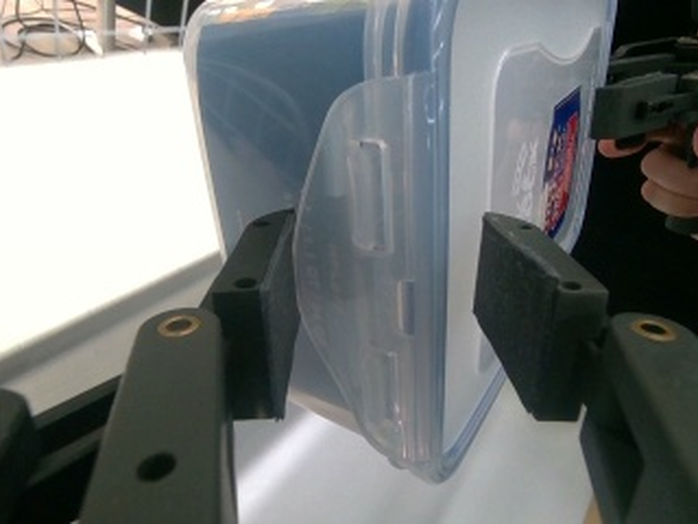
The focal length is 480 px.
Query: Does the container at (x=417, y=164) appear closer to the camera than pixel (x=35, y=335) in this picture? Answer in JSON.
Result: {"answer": true}
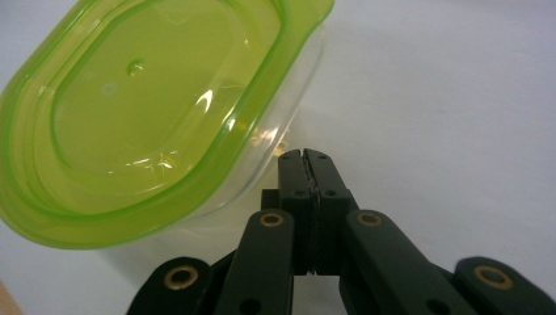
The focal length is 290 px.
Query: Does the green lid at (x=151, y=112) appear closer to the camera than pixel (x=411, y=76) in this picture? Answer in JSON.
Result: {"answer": false}
